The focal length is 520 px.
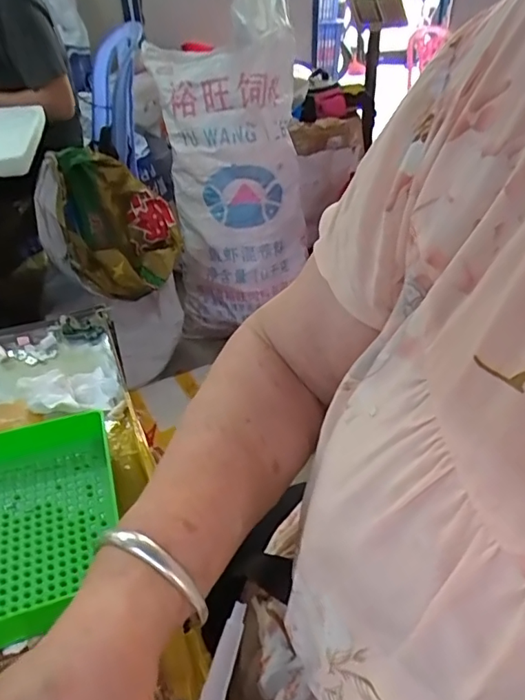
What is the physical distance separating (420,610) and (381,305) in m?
0.13

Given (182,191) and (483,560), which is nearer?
(483,560)

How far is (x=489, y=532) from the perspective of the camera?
0.17 m

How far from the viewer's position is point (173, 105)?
1.29m

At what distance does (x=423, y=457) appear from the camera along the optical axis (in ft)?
0.63

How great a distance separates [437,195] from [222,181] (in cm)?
121.9

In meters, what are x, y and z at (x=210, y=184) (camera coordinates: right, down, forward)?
(-0.138, -0.439, 1.372)

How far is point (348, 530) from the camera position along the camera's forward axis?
212mm

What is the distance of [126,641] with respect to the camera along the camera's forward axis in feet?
0.65

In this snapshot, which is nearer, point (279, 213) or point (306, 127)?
point (279, 213)

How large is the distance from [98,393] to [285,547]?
21.4cm

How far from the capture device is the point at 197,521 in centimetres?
24.8

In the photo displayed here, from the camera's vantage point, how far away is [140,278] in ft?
4.08

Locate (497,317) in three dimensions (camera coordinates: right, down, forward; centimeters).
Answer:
(8.3, -1.1, 18.3)

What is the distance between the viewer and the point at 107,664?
7.48 inches

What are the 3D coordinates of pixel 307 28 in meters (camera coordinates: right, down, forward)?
(0.214, -1.524, 2.457)

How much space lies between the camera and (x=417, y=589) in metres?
0.19

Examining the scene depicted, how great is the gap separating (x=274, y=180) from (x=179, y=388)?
631 millimetres

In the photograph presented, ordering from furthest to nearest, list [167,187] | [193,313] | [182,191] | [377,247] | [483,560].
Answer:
[167,187] > [193,313] > [182,191] > [377,247] > [483,560]

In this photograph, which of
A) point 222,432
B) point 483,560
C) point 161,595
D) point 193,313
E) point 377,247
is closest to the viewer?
point 483,560

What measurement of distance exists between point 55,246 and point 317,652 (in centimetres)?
108.1

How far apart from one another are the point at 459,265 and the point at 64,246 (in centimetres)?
109.7

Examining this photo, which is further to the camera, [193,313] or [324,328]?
[193,313]
